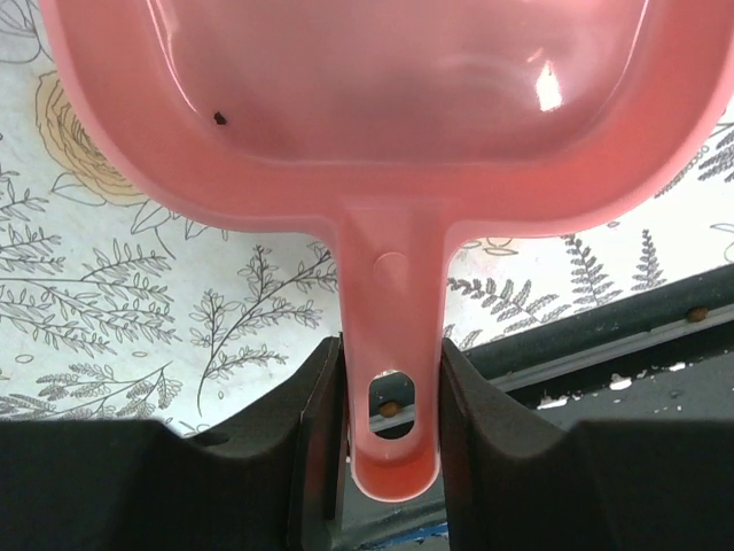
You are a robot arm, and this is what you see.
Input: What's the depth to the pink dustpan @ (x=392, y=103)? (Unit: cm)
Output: 12.7 cm
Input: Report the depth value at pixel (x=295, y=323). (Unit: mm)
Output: 173 mm
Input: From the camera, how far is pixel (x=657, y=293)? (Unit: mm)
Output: 155 mm
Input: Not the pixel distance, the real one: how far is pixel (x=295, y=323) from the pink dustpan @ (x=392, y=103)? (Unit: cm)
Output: 8.3 cm
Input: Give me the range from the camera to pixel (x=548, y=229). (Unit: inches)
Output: 4.2 in
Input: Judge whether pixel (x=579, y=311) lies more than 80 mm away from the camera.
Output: yes
